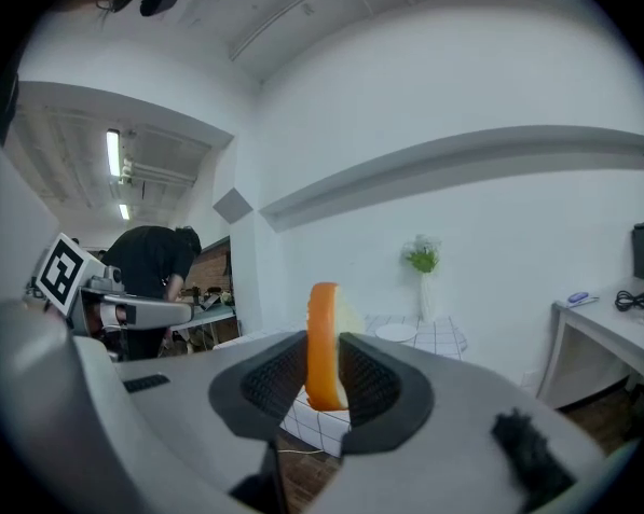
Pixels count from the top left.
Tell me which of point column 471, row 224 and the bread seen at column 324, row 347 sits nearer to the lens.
The bread seen at column 324, row 347
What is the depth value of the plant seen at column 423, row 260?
56 centimeters
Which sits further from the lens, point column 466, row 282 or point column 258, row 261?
Point column 258, row 261
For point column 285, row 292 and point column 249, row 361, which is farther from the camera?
Point column 285, row 292
